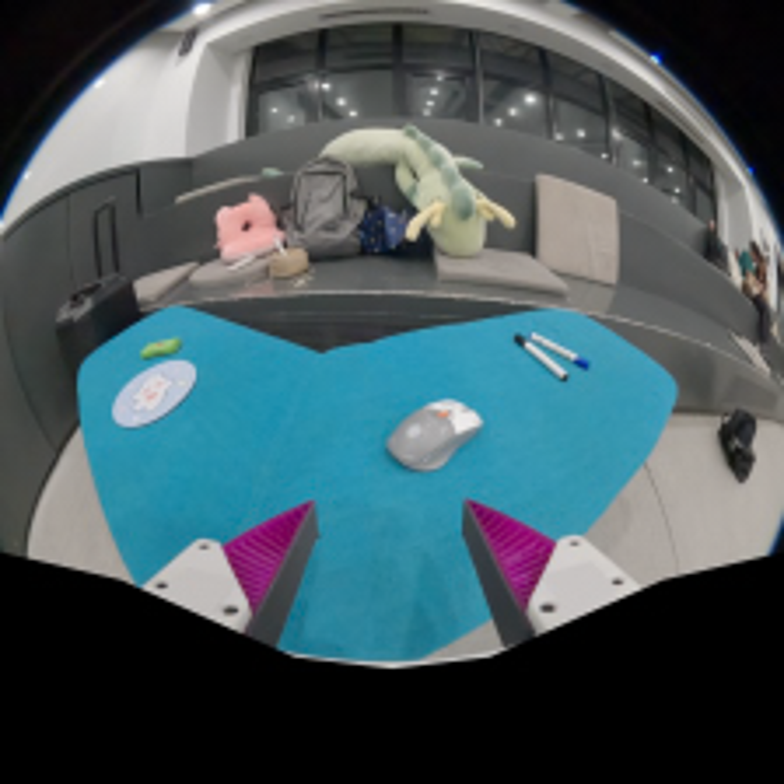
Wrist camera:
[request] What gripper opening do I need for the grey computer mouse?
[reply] Close to 2.4 inches.
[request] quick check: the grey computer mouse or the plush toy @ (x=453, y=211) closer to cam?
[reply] The grey computer mouse sits closer.
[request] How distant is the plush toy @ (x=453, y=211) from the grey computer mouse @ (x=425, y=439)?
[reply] They're about 34.1 inches apart.
